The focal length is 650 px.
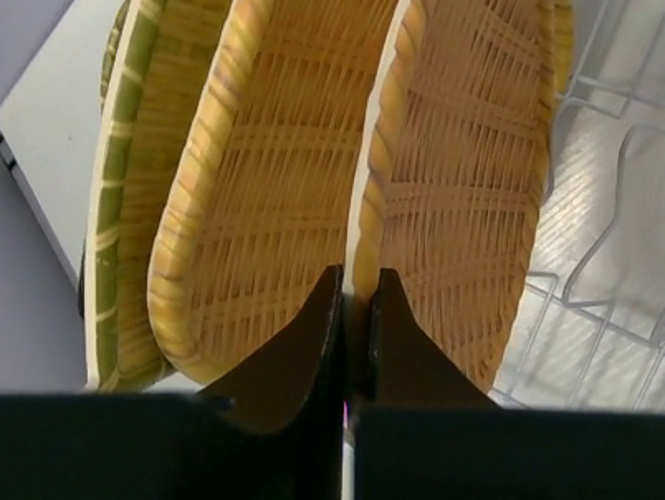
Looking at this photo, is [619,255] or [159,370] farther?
[619,255]

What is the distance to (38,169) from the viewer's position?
1.902 ft

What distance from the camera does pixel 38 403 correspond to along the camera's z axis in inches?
1.41

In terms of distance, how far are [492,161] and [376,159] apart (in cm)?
11.3

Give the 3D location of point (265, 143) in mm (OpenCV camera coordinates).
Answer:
(-21, -35, 211)

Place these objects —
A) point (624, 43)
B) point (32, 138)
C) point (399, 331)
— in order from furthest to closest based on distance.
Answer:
point (32, 138) > point (624, 43) > point (399, 331)

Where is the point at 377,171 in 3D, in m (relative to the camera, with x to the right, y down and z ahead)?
(0.009, -0.015, 0.123)

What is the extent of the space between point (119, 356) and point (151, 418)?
0.599 ft

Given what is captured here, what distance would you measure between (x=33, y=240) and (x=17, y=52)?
17.3cm

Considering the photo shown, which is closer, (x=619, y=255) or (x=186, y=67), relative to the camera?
(x=186, y=67)

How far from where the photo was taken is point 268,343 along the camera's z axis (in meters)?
0.099

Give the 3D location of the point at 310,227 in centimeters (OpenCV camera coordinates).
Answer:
(-0.8, -0.9, 24.6)

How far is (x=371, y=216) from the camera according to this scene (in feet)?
0.404

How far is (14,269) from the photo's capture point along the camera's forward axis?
59.5 centimetres

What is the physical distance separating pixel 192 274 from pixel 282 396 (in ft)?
0.443

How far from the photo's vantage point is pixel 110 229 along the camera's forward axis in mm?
194

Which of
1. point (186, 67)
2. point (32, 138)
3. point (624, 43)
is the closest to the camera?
point (186, 67)

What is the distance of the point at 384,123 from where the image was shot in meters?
0.124

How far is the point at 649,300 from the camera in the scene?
326mm

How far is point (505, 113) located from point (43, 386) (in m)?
0.460

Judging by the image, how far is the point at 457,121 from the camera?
19.5 centimetres
